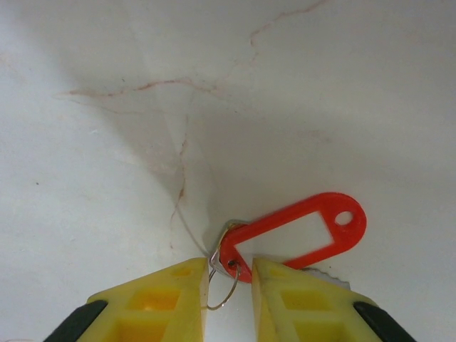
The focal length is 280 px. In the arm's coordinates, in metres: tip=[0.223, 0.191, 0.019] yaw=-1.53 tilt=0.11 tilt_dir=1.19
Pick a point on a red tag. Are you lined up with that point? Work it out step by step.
Red tag: at (328, 204)
Spot straight below the gripper: (232, 258)
Offset right in the picture ≈ 0.030 m
Offset up in the picture ≈ 0.025 m
Picture right, in the arm's axes = (cos(yaw), sin(yaw)) = (cos(-1.53), sin(-1.53)) = (0.041, -0.999)
Picture up, in the arm's axes = (-sin(yaw), cos(yaw)) = (0.999, 0.041)
Move = offset right × picture right + offset up × picture up = 0.030 × (0.041, -0.999) + 0.025 × (0.999, 0.041) = (0.026, -0.029) m
Goal = tip + move = (0.223, 0.191) + (0.026, -0.029) = (0.249, 0.162) m
Length of the move = √(0.026² + (-0.029)²) = 0.039 m
Lined up (within 0.02 m)? 0.039 ≥ 0.02, so no
